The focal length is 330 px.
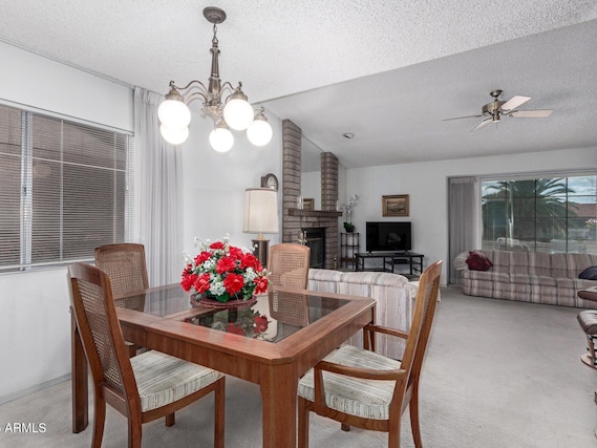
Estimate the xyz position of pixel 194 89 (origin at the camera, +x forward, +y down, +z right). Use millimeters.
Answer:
(3208, -1311, -1010)

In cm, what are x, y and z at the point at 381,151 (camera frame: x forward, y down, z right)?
(608, -136, 156)

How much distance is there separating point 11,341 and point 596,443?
3.74 m

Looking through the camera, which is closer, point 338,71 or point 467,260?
point 338,71

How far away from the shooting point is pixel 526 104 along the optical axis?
12.8 feet

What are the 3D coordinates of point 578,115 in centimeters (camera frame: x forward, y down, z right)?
(415, -141, 366)

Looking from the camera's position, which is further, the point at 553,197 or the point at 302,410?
the point at 553,197

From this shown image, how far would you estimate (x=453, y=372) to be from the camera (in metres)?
2.61

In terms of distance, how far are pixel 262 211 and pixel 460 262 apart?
3.76 meters

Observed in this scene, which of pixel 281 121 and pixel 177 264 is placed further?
pixel 281 121

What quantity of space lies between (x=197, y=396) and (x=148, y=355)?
45 centimetres

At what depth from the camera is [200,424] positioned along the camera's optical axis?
1.98 meters

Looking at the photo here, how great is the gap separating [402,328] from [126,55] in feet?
9.84

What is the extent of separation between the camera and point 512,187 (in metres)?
6.04

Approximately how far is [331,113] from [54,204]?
3477 mm

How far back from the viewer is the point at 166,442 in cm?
182

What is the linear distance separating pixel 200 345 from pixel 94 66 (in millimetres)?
2503

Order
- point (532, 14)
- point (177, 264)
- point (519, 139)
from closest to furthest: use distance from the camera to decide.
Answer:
point (532, 14) < point (177, 264) < point (519, 139)

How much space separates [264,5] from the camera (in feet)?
6.13

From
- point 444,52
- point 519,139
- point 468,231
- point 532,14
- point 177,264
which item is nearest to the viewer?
point 532,14

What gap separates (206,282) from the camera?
5.85ft

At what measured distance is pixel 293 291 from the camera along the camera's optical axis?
87.4 inches

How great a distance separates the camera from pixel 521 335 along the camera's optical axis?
3.51 metres
